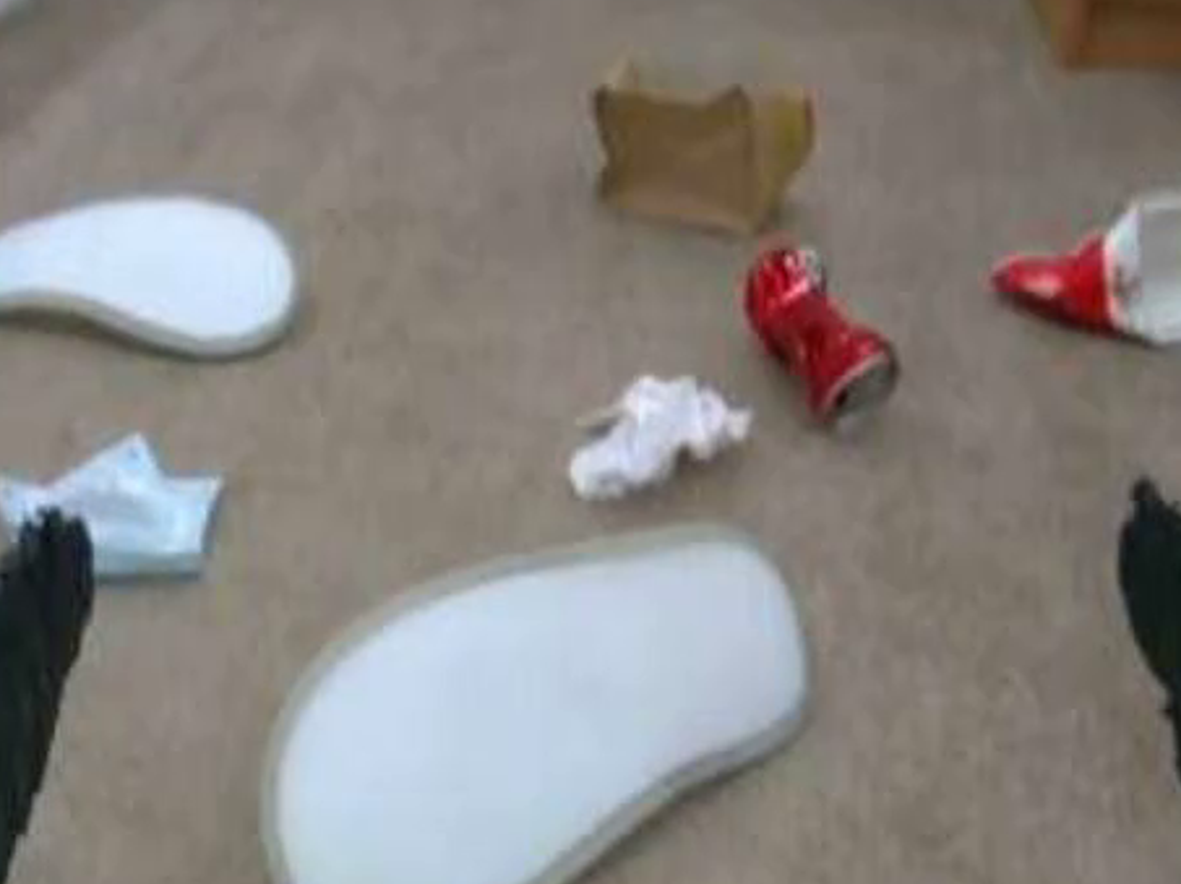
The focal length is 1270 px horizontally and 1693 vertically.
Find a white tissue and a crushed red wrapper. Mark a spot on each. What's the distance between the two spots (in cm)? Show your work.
White tissue: at (655, 434), depth ≈ 76.5 cm
Crushed red wrapper: at (819, 332), depth ≈ 80.3 cm
Offset across the image ≈ 12.0 cm
Depth offset = 80.3 − 76.5 = 3.8 cm
Straight-line distance = √(offset across the image² + depth offset²) = √(12.0² + 3.8²) = 12.6 cm
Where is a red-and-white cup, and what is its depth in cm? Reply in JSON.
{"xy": [1135, 269], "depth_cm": 88.2}
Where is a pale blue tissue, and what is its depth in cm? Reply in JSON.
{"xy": [116, 504], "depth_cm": 70.7}
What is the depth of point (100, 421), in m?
0.83
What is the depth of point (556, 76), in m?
1.29
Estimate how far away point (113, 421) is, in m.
0.82
